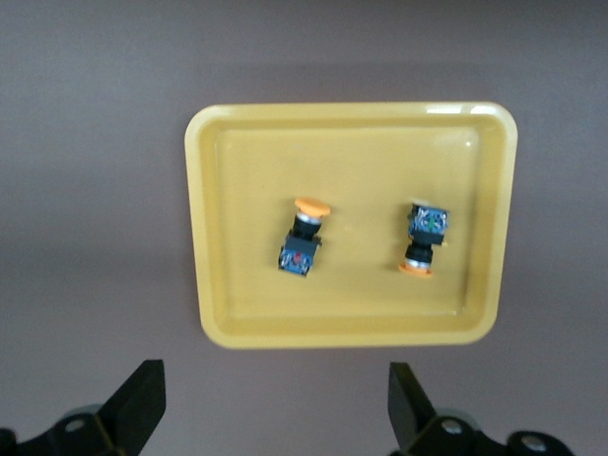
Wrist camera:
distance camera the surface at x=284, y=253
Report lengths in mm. 407 millimetres.
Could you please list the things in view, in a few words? Yellow tray, two orange-capped parts, black gripper fingers
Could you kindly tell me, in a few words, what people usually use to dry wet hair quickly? A hair dryer
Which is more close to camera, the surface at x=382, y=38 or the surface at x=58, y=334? The surface at x=382, y=38.
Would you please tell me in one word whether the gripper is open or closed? Open
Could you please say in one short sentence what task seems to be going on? The robot seems to be getting ready to pick up small parts from a tray.
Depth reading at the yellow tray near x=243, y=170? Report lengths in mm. 415 millimetres.
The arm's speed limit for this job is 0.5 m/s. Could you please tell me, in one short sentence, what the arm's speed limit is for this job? The arm's speed limit is 0.5 m/s.
